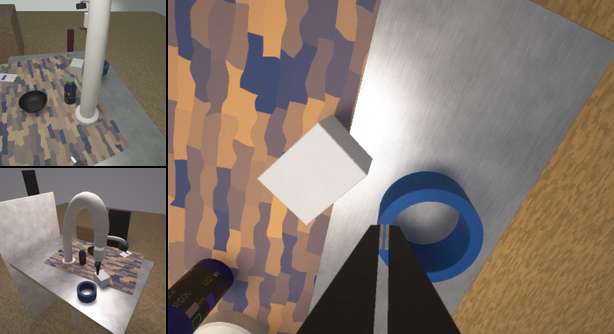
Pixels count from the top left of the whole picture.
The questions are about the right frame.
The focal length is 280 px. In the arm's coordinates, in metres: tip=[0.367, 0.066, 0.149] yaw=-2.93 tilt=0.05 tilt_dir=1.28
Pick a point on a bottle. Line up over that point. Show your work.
Bottle: pixel (197, 295)
Where the gripper would land: (389, 172)
Error right in the image: about -0.189 m
Error up in the image: about -0.124 m
Image right, in the arm's axes = (cos(yaw), sin(yaw)) = (cos(-2.93), sin(-2.93)) = (-0.978, -0.210)
Image up, in the arm's axes = (-sin(yaw), cos(yaw)) = (0.210, -0.978)
Move = error right * image right + error up * image up = -0.189 * (-0.978, -0.210) + (-0.124) * (0.210, -0.978) = (0.159, 0.161) m
Goal = tip + move = (0.367, 0.066) + (0.159, 0.161) = (0.526, 0.227) m
Length of the move = sqrt(0.159^2 + 0.161^2) = 0.226 m
Already lined up (within 0.02 m)? 0.226 >= 0.02, so no
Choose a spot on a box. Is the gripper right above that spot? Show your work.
Box: pixel (318, 169)
Where the gripper would land: (389, 172)
Error right in the image: about -0.060 m
Error up in the image: about 0.018 m
Image right, in the arm's axes = (cos(yaw), sin(yaw)) = (cos(-2.93), sin(-2.93)) = (-0.978, -0.210)
Image up, in the arm's axes = (-sin(yaw), cos(yaw)) = (0.210, -0.978)
Move = error right * image right + error up * image up = -0.060 * (-0.978, -0.210) + 0.018 * (0.210, -0.978) = (0.062, -0.005) m
Goal = tip + move = (0.367, 0.066) + (0.062, -0.005) = (0.429, 0.061) m
Length of the move = sqrt(0.062^2 + (-0.005)^2) = 0.062 m
Lined up (within 0.02 m)? 0.062 >= 0.02, so no
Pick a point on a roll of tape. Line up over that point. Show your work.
Roll of tape: pixel (454, 245)
Where the gripper would land: (389, 172)
Error right in the image: about 0.070 m
Error up in the image: about -0.069 m
Image right, in the arm's axes = (cos(yaw), sin(yaw)) = (cos(-2.93), sin(-2.93)) = (-0.978, -0.210)
Image up, in the arm's axes = (-sin(yaw), cos(yaw)) = (0.210, -0.978)
Move = error right * image right + error up * image up = 0.070 * (-0.978, -0.210) + (-0.069) * (0.210, -0.978) = (-0.083, 0.053) m
Goal = tip + move = (0.367, 0.066) + (-0.083, 0.053) = (0.284, 0.119) m
Length of the move = sqrt((-0.083)^2 + 0.053^2) = 0.098 m
Already lined up (within 0.02 m)? 0.098 >= 0.02, so no
